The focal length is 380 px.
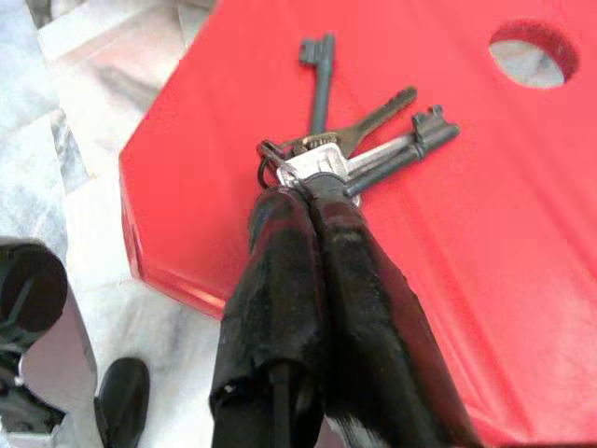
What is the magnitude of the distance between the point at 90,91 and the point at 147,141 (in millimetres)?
716

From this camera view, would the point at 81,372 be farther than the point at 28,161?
No

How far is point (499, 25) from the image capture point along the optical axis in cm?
14.9

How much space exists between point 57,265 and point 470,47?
0.366m

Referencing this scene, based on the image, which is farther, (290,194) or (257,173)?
(257,173)

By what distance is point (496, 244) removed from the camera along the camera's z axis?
124 mm

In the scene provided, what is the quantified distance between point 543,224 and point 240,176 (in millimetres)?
108

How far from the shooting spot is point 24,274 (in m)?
0.310

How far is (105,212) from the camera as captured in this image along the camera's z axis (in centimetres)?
64.5

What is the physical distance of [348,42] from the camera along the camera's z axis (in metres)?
0.157

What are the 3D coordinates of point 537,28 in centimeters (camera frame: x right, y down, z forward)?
(9.3, -7.3, 14.6)

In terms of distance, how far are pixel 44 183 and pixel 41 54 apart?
313 millimetres

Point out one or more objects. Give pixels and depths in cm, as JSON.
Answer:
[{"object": "keys", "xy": [350, 149], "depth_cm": 13.1}]

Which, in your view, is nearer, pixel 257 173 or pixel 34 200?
pixel 257 173

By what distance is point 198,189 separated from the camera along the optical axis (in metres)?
0.146

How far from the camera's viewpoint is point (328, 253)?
0.220 ft

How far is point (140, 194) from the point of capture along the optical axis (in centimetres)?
14.8

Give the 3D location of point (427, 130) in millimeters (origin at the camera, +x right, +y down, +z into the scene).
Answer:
(46, -31, 135)
